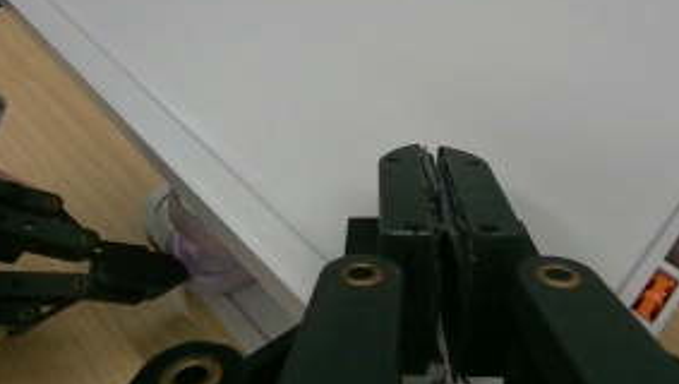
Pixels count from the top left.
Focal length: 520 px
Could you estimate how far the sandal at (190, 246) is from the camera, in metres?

0.266 m.

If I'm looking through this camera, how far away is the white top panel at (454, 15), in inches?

Roughly 6.1 in.

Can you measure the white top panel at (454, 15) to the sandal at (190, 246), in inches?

I get 6.9 in.

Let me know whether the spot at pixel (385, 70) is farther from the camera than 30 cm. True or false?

False.

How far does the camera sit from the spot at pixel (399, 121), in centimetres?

I'd say 13.1 cm.

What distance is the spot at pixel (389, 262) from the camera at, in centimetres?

Depth: 7.0 cm.

